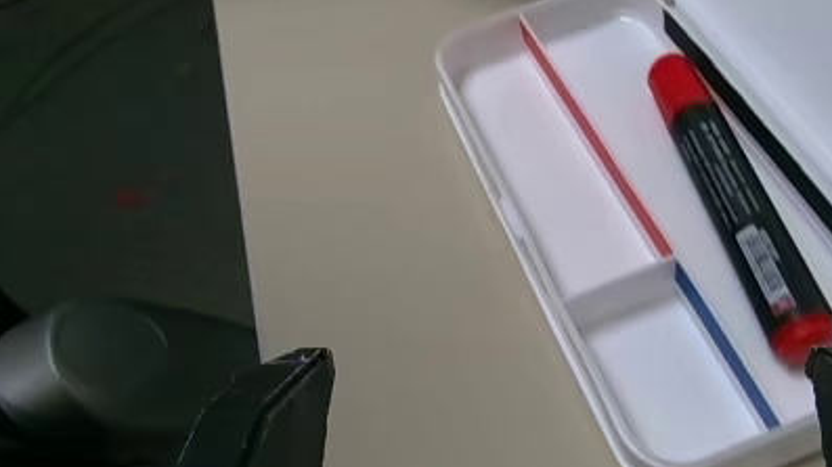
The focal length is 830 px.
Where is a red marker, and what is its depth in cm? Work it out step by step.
Position in the image: (734, 206)
Edge pixels: (715, 223), (765, 196)
Apparent size = √((765 - 715)² + (223 - 196)²) = 57 px
Actual size ≈ 1.6 cm
Depth = focal length × actual size / apparent size = 830 × 1.6 / 57 = 23.3 cm
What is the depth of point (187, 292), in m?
1.334
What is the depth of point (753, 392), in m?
0.215
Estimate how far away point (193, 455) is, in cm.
9.1
